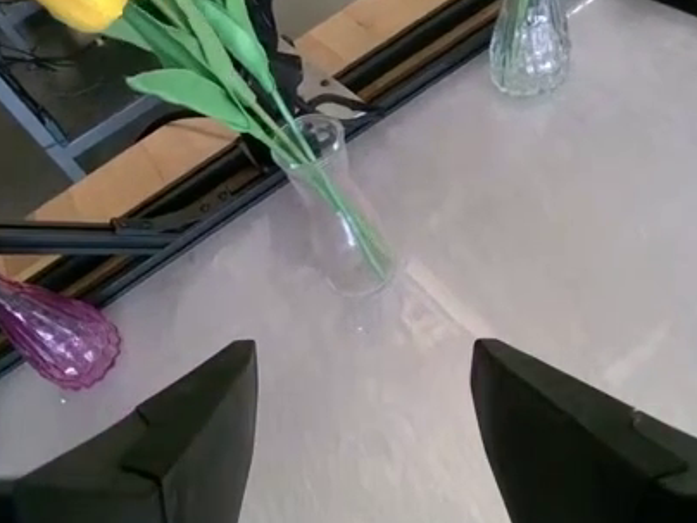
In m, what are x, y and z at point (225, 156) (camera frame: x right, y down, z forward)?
(-0.122, -0.103, 0.546)

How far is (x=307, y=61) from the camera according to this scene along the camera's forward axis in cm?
61.4

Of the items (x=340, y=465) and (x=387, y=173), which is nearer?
(x=340, y=465)

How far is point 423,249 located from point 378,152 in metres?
0.119

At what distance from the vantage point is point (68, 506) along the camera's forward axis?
0.040 meters

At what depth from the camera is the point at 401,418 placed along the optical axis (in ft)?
1.245

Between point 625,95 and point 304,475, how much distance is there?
0.399m

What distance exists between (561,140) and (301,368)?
0.282m

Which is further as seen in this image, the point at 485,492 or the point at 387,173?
the point at 387,173

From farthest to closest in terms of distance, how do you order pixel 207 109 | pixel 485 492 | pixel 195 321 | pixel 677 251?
pixel 195 321 → pixel 677 251 → pixel 485 492 → pixel 207 109

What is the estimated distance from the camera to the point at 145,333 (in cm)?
47.1

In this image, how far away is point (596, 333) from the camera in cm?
37.9

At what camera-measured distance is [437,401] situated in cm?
38.0

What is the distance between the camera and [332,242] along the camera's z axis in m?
0.406

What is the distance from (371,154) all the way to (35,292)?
1.006 feet

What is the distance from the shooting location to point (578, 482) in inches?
2.91

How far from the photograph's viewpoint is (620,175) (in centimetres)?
44.2

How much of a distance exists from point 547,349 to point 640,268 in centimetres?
8.8

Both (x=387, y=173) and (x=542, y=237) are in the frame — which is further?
(x=387, y=173)

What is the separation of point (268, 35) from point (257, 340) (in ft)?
0.773

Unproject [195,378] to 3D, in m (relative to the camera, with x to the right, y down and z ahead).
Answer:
(-0.023, 0.018, 0.084)

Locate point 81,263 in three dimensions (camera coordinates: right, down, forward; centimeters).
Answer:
(-25.2, 0.2, 51.4)

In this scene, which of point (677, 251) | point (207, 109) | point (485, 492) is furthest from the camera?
point (677, 251)
